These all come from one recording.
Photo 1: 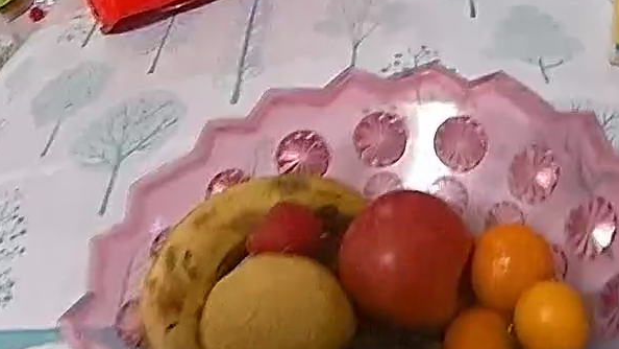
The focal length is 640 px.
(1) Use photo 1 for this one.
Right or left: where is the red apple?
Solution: Right
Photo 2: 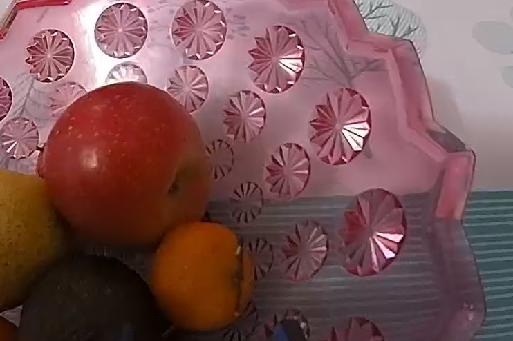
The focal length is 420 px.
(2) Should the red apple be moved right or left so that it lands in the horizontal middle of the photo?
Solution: Right
